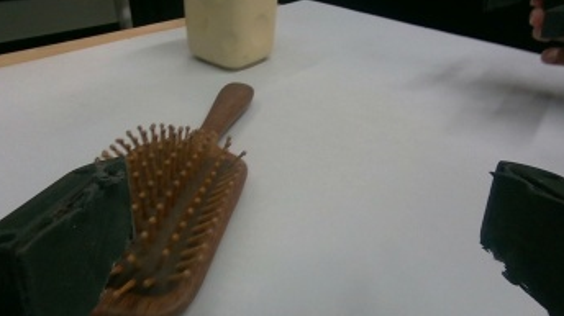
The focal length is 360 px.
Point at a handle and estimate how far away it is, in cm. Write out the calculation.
Position in the image: (233, 99)
Edge pixels: (216, 101), (239, 115)
Apparent size = √((239 − 216)² + (115 − 101)²) = 27 px
Physical size ≈ 2.3 cm
Depth = focal length × physical size / apparent size = 360 × 2.3 / 27 = 30.7 cm
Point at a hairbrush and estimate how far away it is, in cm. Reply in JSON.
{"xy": [187, 174], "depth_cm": 19.2}
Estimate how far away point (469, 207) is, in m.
0.239
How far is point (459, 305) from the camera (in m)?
0.178
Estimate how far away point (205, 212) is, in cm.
19.0
